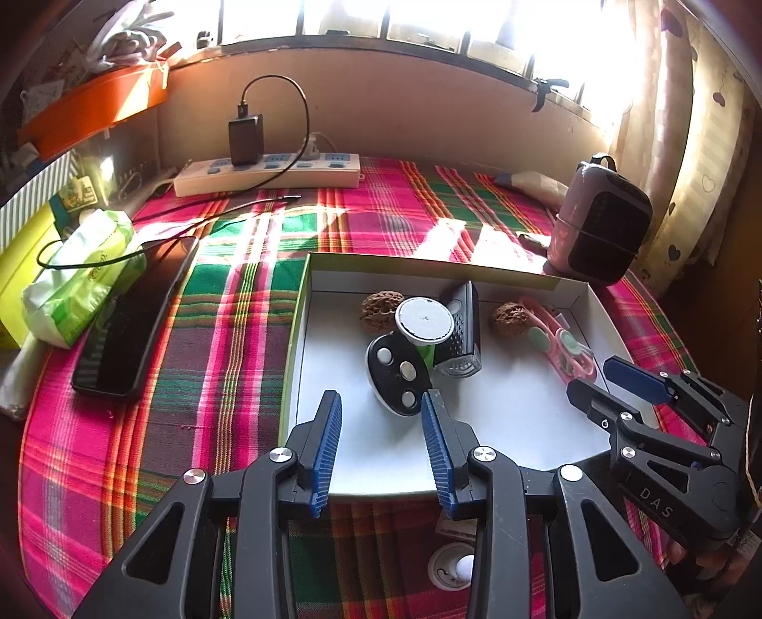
### If the frame were rotated by one half-turn, where would the pink fan-like gadget sit relative to the white round cap near (424,321), right or left?
1: right
2: left
2

### If they were exactly equal in size, which would fill less of the frame: the charger or the pink fan-like gadget?
1: the charger
2: the pink fan-like gadget
1

### For a viewer looking at a mirror reflection of this photo, which item sits on the left-hand side, the charger or the grey desk fan?
1: the charger
2: the grey desk fan
2

### From the camera's viewpoint, should the grey desk fan be moved left or right to close the sideways gap to the white round cap near (424,321)?
1: right
2: left
2

### To bring the pink fan-like gadget horizontally closer to the black oval remote, is moving it rightward in the image the wrong way?
1: no
2: yes
2

### If depth keying removed only the more distant of the charger and the black oval remote, would the black oval remote disappear from the picture?
1: yes
2: no
2

